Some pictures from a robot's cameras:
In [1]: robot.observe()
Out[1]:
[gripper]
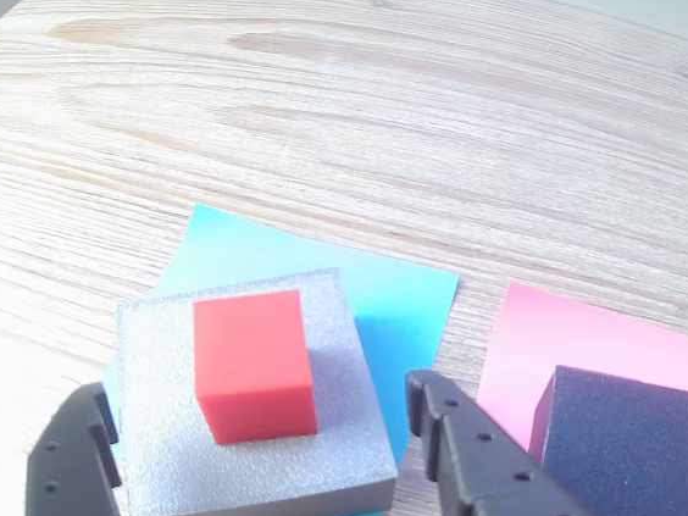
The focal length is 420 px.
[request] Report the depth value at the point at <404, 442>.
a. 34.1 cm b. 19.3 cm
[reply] b. 19.3 cm
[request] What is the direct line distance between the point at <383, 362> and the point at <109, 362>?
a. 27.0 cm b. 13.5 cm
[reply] b. 13.5 cm
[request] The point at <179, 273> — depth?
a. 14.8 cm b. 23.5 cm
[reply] b. 23.5 cm
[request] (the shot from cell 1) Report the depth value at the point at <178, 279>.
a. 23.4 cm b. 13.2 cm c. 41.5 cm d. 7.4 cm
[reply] a. 23.4 cm
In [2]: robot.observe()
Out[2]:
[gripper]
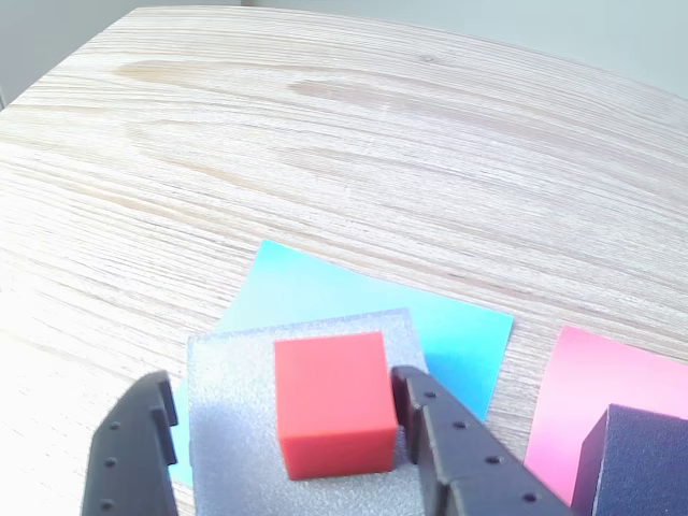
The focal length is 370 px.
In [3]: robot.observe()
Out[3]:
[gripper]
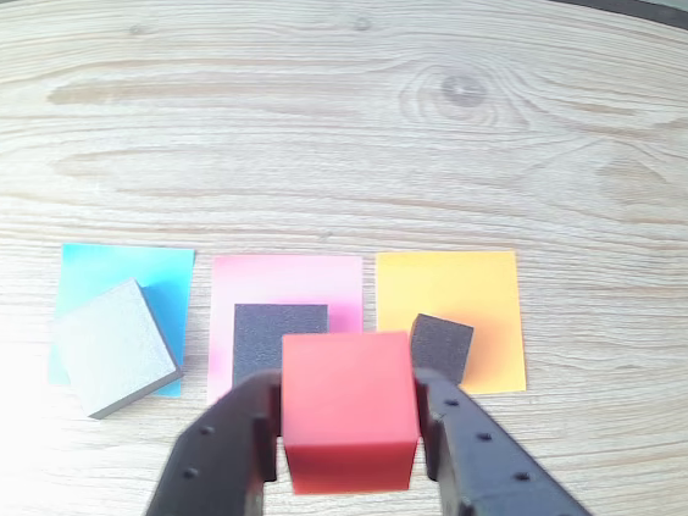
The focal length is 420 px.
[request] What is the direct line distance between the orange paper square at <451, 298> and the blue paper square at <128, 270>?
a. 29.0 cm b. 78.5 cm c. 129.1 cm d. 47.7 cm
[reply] a. 29.0 cm
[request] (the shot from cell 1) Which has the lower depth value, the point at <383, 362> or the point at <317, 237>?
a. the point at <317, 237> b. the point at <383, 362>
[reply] b. the point at <383, 362>
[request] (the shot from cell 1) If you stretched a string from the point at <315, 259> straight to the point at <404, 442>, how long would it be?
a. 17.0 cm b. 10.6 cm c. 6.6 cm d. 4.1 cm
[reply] b. 10.6 cm
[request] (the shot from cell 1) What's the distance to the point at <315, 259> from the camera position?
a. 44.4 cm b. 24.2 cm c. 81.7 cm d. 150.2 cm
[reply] b. 24.2 cm
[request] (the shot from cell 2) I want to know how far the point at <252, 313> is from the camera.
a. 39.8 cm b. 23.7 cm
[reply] b. 23.7 cm
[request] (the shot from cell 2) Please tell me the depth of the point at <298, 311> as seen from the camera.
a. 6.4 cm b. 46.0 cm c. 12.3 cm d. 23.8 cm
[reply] d. 23.8 cm
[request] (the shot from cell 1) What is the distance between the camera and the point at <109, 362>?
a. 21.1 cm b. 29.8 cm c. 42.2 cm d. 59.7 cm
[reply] a. 21.1 cm
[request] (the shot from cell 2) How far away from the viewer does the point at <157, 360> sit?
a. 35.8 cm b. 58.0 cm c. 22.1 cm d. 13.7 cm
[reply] c. 22.1 cm
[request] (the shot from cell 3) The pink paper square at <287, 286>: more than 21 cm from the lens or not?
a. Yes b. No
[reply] a. Yes
